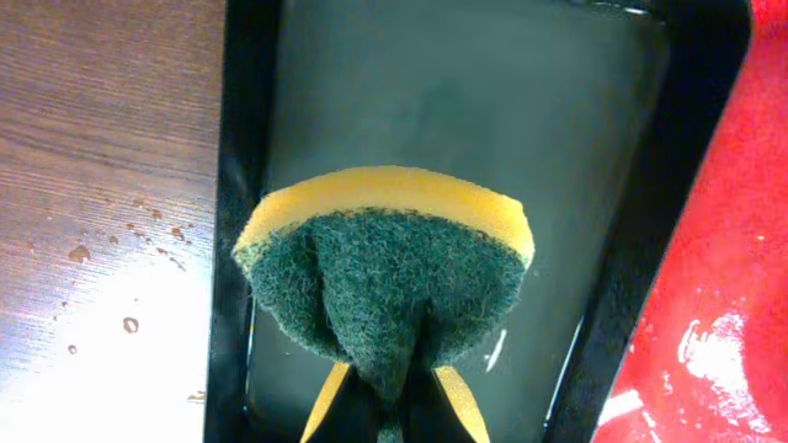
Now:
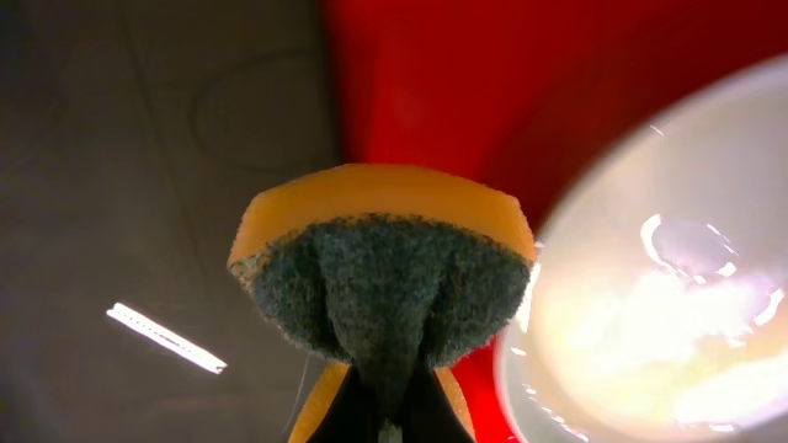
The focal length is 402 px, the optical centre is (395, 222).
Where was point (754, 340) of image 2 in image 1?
out of view
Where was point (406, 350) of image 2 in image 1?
on the gripper
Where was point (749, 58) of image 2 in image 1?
out of view
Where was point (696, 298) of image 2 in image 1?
out of view
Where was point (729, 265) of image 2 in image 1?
out of view
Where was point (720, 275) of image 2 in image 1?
out of view
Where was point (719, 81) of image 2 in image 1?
out of view
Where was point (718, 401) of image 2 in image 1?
out of view
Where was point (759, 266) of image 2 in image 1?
out of view
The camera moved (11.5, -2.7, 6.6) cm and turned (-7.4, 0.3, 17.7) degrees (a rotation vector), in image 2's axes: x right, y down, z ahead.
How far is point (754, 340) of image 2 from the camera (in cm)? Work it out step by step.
Same point in image 1: out of view, so can't triangulate
Depth by eye ≈ 15.9 cm
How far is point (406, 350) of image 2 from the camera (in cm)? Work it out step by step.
Same point in image 1: it moves with the camera, so can't triangulate
Depth by eye ≈ 7.7 cm
